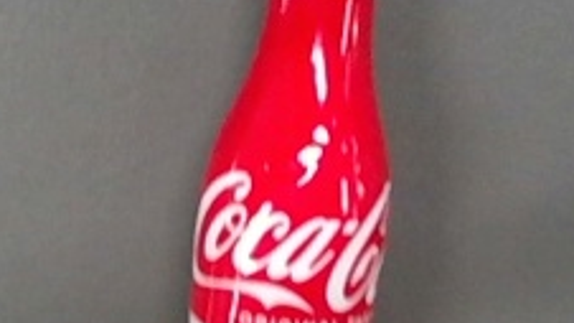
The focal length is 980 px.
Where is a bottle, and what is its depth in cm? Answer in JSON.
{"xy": [298, 179], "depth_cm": 24.4}
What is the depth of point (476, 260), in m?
0.298
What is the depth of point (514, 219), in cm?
29.5
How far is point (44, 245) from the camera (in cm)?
30.0
